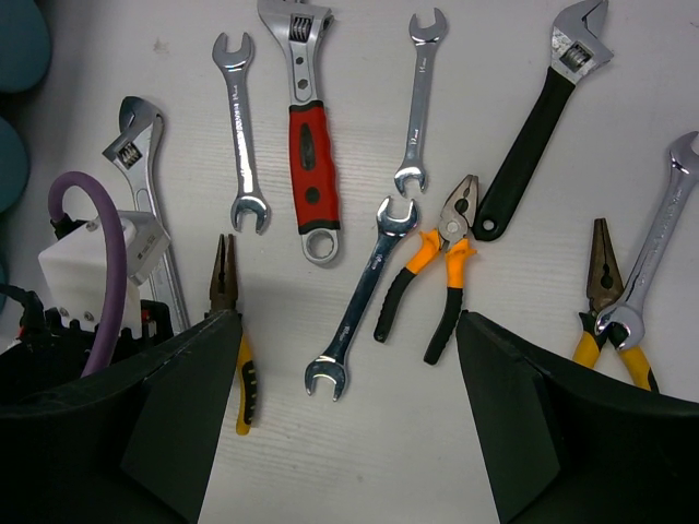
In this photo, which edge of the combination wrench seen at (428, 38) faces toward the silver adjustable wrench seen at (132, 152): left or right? left
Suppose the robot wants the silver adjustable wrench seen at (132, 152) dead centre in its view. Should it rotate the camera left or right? left
